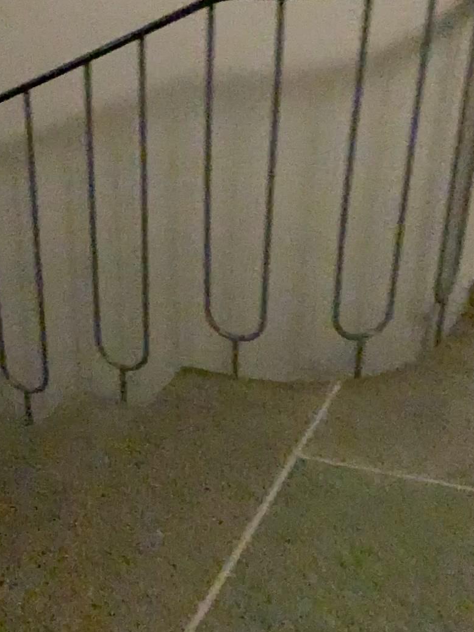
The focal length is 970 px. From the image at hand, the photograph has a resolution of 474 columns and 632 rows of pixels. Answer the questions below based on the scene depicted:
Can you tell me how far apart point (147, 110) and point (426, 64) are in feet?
2.22

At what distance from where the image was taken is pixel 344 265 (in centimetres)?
240

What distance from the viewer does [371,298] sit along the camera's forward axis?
96.5 inches

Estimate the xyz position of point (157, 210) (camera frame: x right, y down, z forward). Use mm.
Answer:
(-209, -274, 2521)

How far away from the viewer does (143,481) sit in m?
2.00

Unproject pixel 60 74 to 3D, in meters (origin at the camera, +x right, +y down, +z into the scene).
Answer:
(-0.43, -0.59, 2.33)

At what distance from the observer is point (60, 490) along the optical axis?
2.07m

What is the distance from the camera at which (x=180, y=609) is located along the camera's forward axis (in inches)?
67.8

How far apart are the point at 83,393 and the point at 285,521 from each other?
3.25ft

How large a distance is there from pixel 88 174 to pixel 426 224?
85 cm

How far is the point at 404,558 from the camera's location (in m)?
1.83

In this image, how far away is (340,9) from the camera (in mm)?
2246

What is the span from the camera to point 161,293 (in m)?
2.59

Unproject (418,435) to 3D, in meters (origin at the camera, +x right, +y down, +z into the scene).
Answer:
(0.39, 0.25, 2.12)

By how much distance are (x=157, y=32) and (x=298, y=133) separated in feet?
1.41

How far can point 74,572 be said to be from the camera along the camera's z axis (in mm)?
1793
